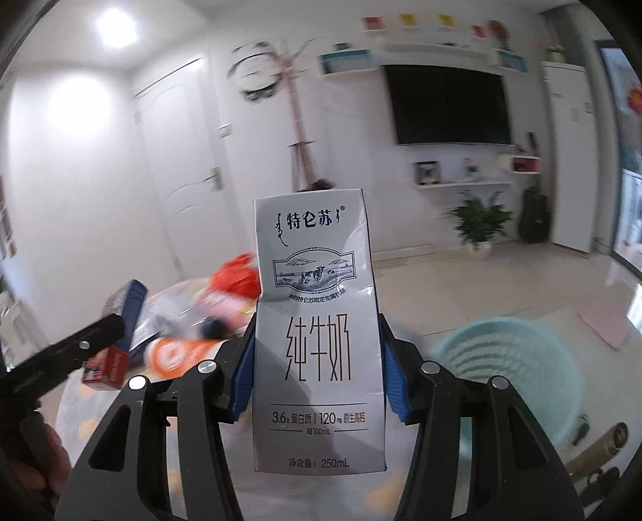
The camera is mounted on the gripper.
Q1. Depth reading at the potted plant at (479, 224), in centimeters? Digits only.
A1. 146

Q2. Answer this for the image: the pale blue basket at (510, 360) closer to the camera than the grey milk carton at (316, 341)? (Y/N)
A2. N

Q3. How far do you reckon the potted plant at (479, 224) is from the grey milk carton at (316, 341), in centimeters? Digits only.
A3. 178

Q4. What's the spatial distance between the spot at (355, 186) and the pale blue basket at (510, 360), in centimeters? Digits only.
A4. 160

Q5. need distance the spot at (465, 188) to the spot at (365, 100)
Use centimeters. Digits only.
A5. 102

Q6. In this photo, does the spot at (355, 186) lie less than 90 cm from the point the shot was taken from? (Y/N)
A6. N

